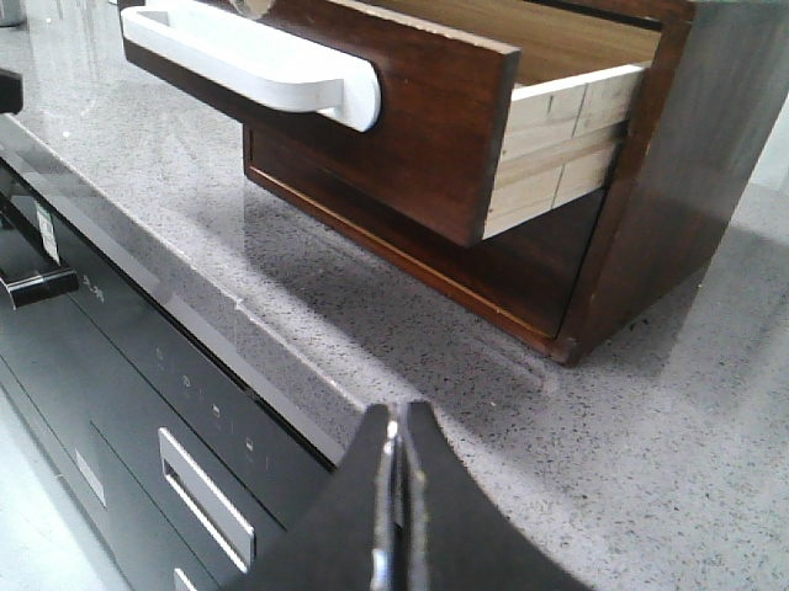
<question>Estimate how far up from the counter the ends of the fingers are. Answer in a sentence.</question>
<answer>The drop is 13.9 centimeters.</answer>
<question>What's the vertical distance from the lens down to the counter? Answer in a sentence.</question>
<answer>The camera is at 22.8 centimeters.</answer>
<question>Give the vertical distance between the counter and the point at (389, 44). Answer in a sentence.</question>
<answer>It's 17.9 centimeters up.</answer>
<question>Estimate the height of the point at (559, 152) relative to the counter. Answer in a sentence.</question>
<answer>Its height is 14.2 centimeters.</answer>
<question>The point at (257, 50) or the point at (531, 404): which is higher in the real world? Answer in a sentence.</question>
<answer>The point at (257, 50) is higher.</answer>
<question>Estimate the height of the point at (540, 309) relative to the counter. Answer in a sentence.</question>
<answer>It's 2.9 centimeters up.</answer>
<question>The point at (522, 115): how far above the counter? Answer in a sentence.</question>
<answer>It's 16.4 centimeters up.</answer>
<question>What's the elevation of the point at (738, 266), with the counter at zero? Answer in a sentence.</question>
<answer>Its height is 0.0 centimeters.</answer>
